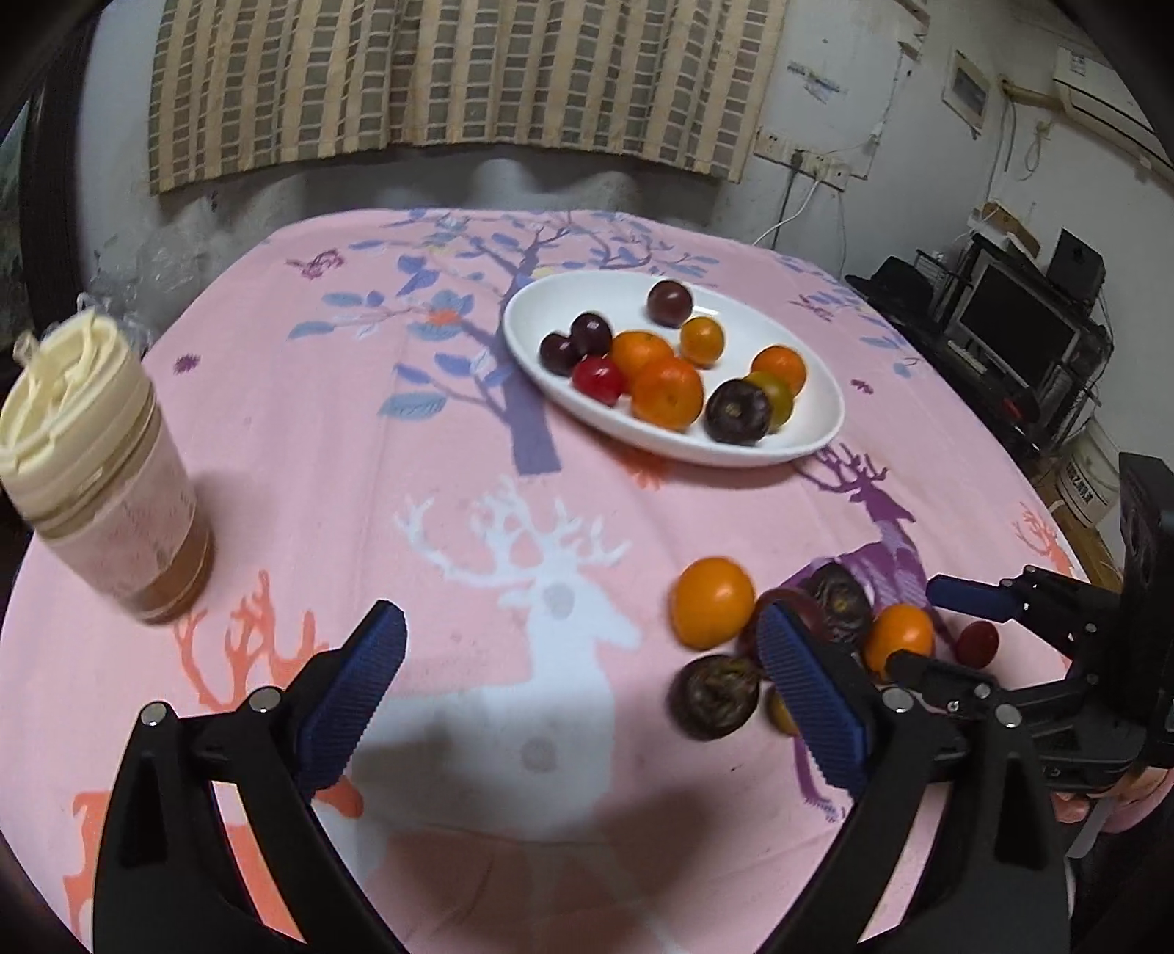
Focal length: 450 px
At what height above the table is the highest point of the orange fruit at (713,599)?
3 cm
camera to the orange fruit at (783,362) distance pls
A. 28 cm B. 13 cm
A. 28 cm
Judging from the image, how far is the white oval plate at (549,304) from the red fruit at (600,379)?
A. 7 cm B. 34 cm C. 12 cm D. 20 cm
C. 12 cm
